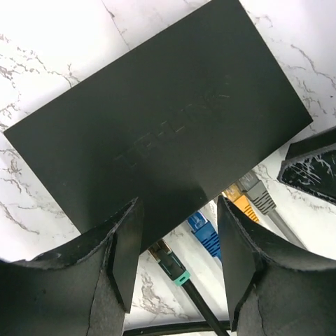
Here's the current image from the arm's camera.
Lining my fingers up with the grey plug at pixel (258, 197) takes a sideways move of five centimetres right.
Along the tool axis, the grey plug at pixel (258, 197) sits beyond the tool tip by two centimetres.
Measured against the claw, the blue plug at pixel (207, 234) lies right.
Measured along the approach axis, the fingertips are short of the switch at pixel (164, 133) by four centimetres.
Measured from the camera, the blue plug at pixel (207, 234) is eighteen centimetres away.
